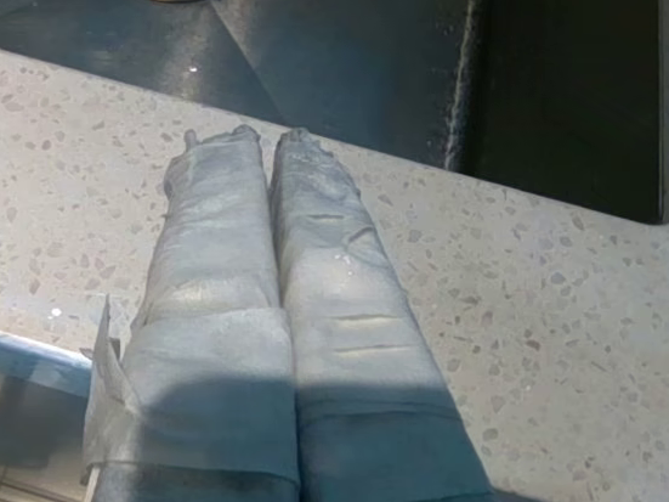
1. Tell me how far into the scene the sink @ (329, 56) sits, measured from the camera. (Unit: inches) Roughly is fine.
approx. 22 in
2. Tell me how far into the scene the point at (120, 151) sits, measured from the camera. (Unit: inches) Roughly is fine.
approx. 10 in
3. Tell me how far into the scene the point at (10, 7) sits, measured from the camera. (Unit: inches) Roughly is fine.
approx. 20 in
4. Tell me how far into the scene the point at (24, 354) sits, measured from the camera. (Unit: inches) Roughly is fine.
approx. 9 in
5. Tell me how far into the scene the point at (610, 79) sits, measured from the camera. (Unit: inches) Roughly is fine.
approx. 15 in
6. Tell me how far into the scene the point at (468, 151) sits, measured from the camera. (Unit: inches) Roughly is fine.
approx. 21 in
